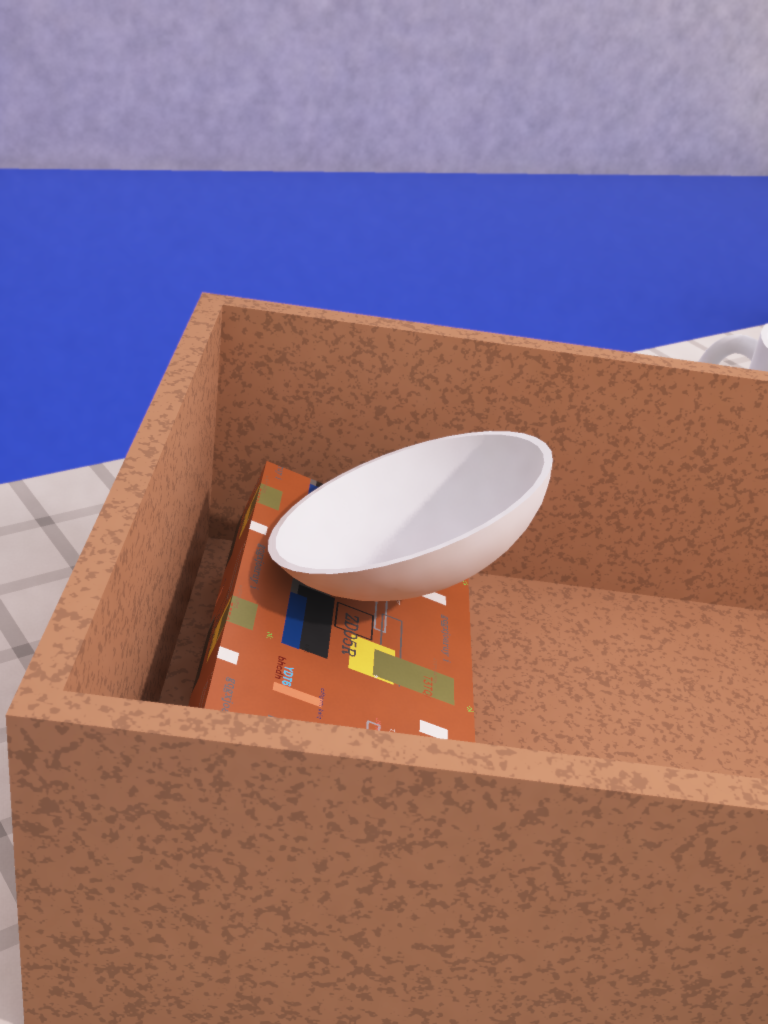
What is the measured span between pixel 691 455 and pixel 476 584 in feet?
0.372

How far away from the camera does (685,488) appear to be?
0.509 metres

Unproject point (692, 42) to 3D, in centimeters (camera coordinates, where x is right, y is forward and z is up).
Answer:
(106.4, 392.3, 161.9)

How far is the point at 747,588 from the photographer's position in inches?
21.15

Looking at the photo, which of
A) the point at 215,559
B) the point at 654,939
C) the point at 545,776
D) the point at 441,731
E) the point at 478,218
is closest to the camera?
the point at 545,776

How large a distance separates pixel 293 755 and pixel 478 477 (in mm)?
209

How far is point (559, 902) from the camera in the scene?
0.286 metres

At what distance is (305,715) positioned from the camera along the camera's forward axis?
0.365 meters

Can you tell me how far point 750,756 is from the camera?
45.6 centimetres

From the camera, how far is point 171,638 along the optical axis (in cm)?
45.0

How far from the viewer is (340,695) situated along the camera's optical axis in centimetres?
38.0

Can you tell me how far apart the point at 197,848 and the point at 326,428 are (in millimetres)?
251

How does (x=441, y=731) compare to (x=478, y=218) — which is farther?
(x=478, y=218)

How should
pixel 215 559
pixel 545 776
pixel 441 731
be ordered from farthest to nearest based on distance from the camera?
pixel 215 559, pixel 441 731, pixel 545 776

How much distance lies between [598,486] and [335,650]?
0.170m

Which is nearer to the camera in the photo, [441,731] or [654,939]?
[654,939]

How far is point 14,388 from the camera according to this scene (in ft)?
7.155

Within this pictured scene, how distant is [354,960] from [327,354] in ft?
0.848

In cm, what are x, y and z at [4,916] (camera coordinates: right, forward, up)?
(-11.8, 35.3, -12.5)

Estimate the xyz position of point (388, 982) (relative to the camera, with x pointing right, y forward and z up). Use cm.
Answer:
(0.1, 30.6, -12.7)

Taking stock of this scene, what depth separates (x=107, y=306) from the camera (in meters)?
2.554

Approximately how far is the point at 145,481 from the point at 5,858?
0.134 m

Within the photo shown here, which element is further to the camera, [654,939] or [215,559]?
[215,559]
